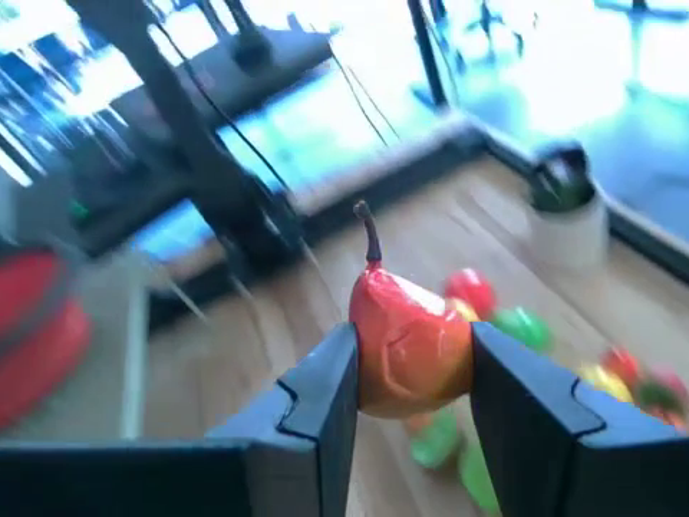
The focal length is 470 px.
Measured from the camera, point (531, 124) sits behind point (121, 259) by 66.4 in.
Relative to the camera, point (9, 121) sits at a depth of 121.3 in.
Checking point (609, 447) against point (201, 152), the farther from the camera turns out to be point (201, 152).
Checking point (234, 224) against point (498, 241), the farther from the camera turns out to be point (234, 224).
